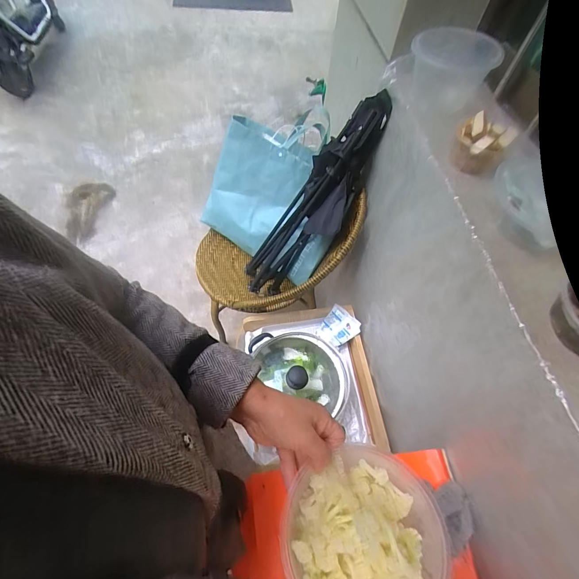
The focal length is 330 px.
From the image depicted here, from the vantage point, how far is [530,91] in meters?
0.69

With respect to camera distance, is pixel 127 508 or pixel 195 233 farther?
pixel 195 233

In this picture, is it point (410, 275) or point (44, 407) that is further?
point (410, 275)

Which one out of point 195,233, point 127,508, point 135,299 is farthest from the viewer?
point 195,233

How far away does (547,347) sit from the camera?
0.43 m

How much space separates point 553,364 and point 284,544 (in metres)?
0.38

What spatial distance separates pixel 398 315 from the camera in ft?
2.59

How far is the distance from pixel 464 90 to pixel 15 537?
90.3 centimetres

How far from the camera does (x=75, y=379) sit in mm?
175

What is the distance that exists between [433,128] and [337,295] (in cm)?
65.6

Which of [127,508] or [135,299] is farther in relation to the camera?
[135,299]

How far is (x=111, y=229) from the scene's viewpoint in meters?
1.89

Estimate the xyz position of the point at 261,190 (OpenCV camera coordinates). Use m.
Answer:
(-0.096, -0.339, 1.149)

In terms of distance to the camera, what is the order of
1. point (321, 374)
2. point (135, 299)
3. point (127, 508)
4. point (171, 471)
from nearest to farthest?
point (127, 508)
point (171, 471)
point (135, 299)
point (321, 374)

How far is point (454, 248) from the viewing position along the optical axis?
0.58m

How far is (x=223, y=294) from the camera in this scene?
117.9 centimetres

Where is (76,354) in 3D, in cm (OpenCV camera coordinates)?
(-11.5, 3.5, 18.1)

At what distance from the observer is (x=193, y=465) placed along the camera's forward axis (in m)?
0.23

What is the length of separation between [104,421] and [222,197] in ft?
3.56

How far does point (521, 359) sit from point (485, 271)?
0.14 m

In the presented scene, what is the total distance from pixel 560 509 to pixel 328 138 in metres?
1.04

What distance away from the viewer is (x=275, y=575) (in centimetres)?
54.5

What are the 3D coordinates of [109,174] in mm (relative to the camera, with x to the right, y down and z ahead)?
(-1130, -720, 2097)
